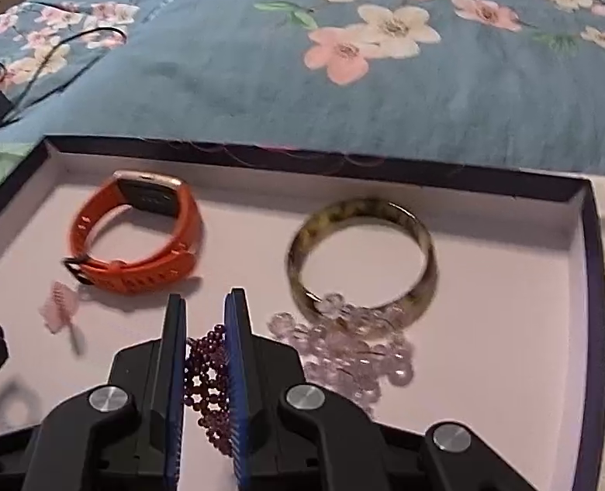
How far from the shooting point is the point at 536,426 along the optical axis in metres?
0.15

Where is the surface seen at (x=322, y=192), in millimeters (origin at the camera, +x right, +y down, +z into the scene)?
(9, -24, 218)

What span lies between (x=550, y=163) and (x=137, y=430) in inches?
13.72

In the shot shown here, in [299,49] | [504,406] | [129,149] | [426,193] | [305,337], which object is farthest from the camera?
[299,49]

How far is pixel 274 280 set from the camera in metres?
0.20

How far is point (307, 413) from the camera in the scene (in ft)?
0.26

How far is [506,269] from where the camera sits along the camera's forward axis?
18.7 cm

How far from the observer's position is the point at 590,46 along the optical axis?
41.2cm

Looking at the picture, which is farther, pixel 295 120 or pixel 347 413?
pixel 295 120

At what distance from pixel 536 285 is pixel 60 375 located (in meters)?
0.20

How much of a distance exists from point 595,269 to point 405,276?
7.9cm

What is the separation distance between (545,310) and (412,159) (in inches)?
3.33

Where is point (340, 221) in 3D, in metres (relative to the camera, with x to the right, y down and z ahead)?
(0.017, -0.011, 0.216)

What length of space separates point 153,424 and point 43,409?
13.6cm

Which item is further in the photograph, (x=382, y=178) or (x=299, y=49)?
(x=299, y=49)

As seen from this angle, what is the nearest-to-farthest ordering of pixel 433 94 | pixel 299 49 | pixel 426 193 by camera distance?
1. pixel 426 193
2. pixel 433 94
3. pixel 299 49

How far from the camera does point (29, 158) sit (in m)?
0.25

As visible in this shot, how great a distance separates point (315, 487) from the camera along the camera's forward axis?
0.07 meters

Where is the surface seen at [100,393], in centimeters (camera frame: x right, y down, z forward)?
(-3.5, 2.8, 7.7)

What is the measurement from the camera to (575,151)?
1.060 ft

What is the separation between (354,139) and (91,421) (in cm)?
34.3

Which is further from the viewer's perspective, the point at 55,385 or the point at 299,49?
the point at 299,49

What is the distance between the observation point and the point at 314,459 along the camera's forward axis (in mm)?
74
